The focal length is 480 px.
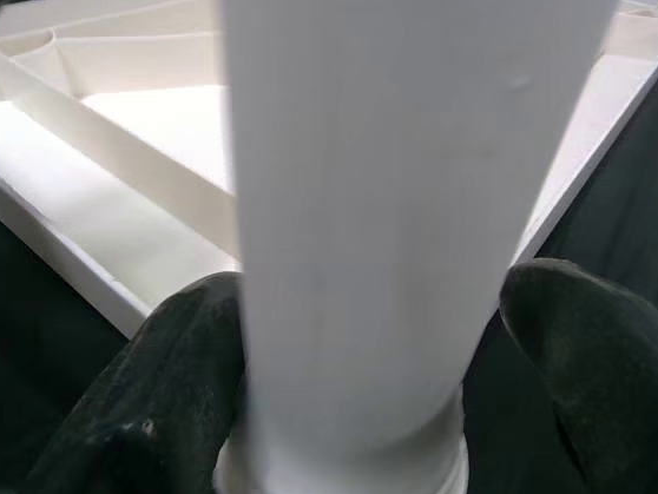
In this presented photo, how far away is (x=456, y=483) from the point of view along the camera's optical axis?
3.62 inches

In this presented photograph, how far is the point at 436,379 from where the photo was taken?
7.2 cm

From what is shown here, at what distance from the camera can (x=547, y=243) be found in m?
0.20

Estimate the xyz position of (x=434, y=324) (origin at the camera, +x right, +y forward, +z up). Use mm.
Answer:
(15, 67, -11)

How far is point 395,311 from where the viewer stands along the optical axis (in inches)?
2.39

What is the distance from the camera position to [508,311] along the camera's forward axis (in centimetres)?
8.9

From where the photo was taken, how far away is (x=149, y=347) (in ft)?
0.21

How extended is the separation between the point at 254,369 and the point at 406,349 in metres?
0.02

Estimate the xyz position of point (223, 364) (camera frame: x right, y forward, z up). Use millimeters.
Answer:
(-15, 67, -16)

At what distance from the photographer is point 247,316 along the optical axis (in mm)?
70

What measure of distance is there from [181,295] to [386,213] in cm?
3.7

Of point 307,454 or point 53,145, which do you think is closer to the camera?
point 307,454

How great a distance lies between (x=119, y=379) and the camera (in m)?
0.06

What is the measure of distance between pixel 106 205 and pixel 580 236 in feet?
0.66

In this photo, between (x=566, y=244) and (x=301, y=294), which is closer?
(x=301, y=294)

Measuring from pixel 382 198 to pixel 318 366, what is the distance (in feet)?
0.08

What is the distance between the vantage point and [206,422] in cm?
6.3

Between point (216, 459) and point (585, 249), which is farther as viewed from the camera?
point (585, 249)

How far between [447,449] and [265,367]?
3.9cm

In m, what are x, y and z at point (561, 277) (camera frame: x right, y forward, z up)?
(0.039, 0.078, -0.005)
